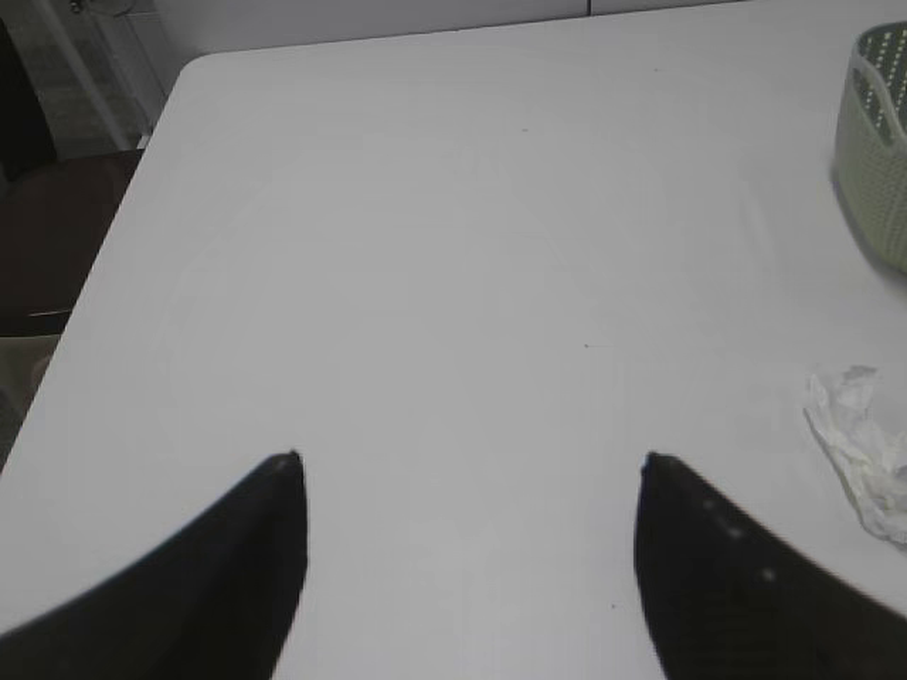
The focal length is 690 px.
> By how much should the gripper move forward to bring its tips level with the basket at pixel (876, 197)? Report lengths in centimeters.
about 25.6 centimeters
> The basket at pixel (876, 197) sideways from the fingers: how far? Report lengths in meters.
right by 0.209 meters
